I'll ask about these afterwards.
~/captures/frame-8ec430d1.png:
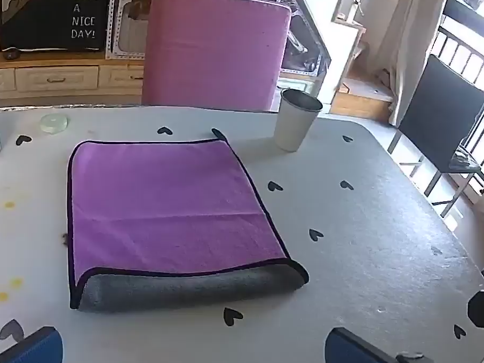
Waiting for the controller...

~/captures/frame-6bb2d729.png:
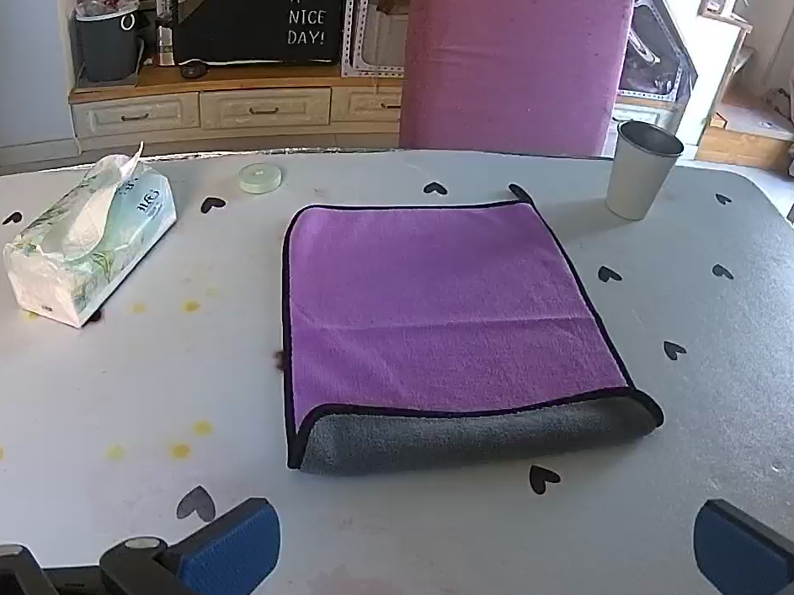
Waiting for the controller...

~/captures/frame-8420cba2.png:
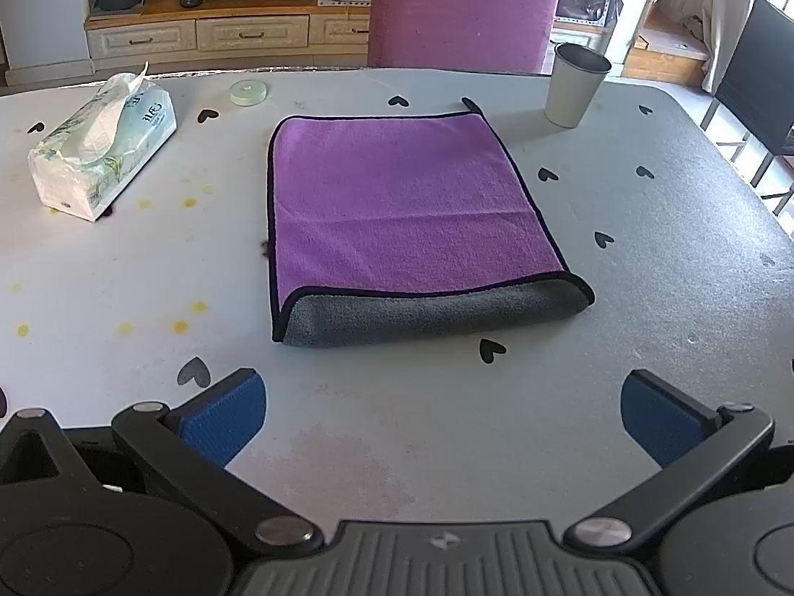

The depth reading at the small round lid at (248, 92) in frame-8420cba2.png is 648 millimeters.
